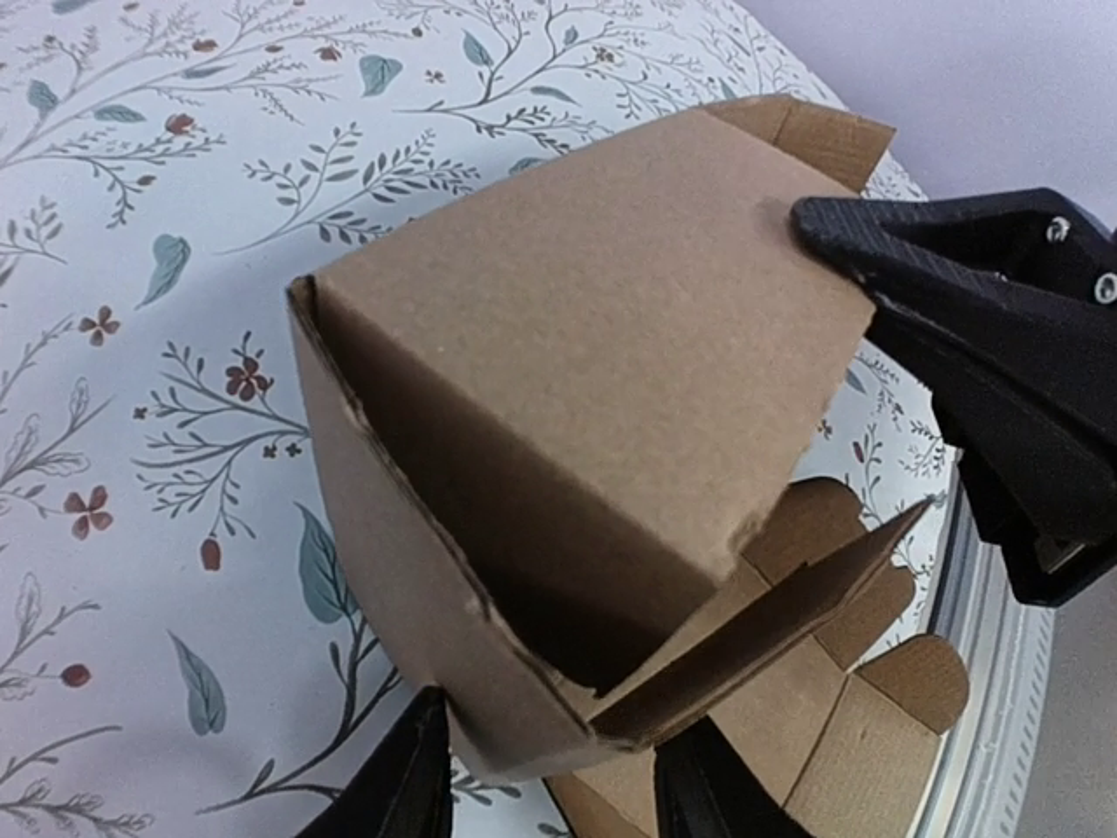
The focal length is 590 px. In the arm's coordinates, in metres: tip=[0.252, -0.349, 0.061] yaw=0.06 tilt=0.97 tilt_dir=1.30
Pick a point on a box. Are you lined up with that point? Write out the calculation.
Box: at (564, 411)
Where the gripper would land if lowered straight down: (454, 703)
Error right in the image ≈ -0.023 m (measured in the arm's xy plane; from this camera angle, the point appears right of the landing spot)
Error up in the image ≈ 0.032 m
Image right, in the arm's axes = (cos(yaw), sin(yaw)) = (cos(0.06), sin(0.06)) = (0.998, 0.060)
Image up, in the arm's axes = (-sin(yaw), cos(yaw)) = (-0.060, 0.998)
Move = error right · image right + error up · image up = -0.023 · (0.998, 0.060) + 0.032 · (-0.060, 0.998) = (-0.025, 0.031) m
New position = tip + move = (0.252, -0.349) + (-0.025, 0.031) = (0.227, -0.318) m
Distance to move = √((-0.025)² + 0.031²) = 0.040 m
Lined up (within 0.02 m)? 0.040 ≥ 0.02, so no
